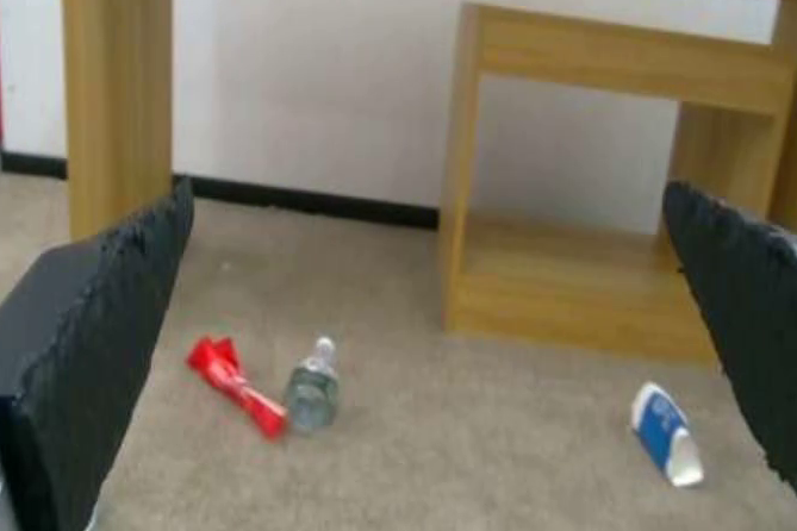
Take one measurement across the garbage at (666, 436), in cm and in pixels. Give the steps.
True span ≈ 6.8 cm
Edges: (647, 449), (687, 423)
Span in the image = √((687 - 647)² + (449 - 423)²) = 48 px
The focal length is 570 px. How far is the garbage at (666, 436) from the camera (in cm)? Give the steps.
Depth = focal length · true span / span in the image = 570 · 6.8 / 48 = 80.8 cm
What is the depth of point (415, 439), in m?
0.85
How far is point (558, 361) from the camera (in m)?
1.07
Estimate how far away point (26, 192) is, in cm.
147.1
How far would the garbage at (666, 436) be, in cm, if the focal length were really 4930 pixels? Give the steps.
Depth = focal length · true span / span in the image = 4930 · 6.8 / 48 = 698.4 cm
